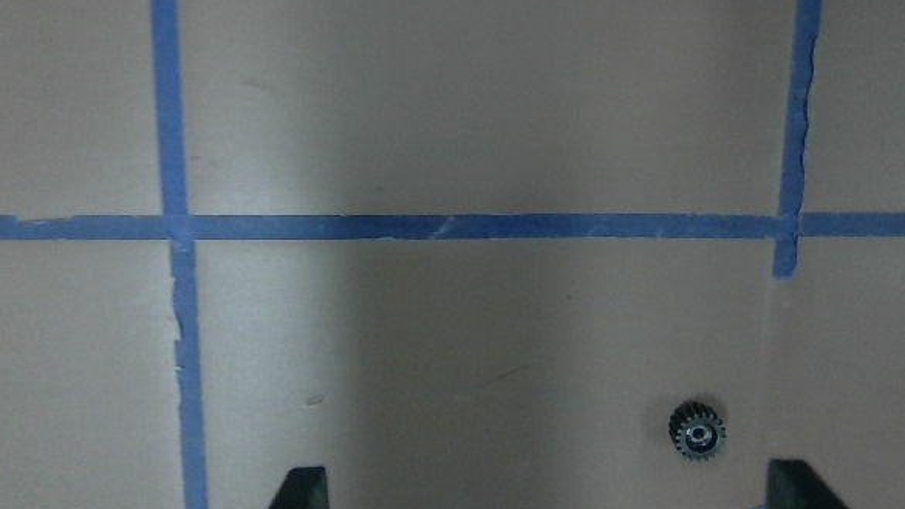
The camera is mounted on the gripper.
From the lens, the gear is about 11.9 inches away.
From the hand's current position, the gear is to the right.
